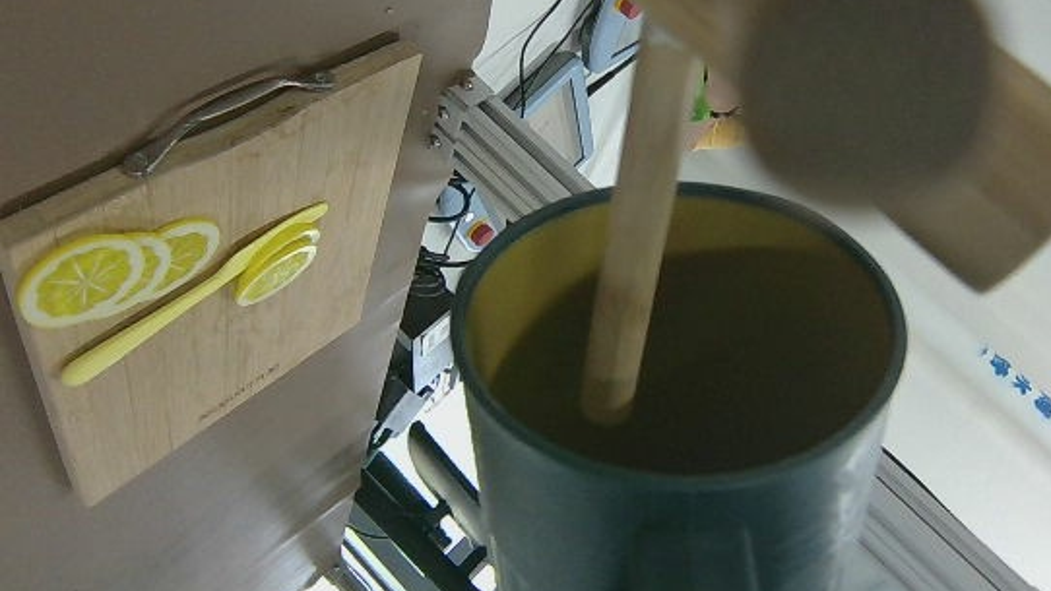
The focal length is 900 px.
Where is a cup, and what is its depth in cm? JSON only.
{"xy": [695, 524], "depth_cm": 12.1}
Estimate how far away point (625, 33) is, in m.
1.054
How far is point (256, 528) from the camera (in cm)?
103.5
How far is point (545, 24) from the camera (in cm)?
94.2
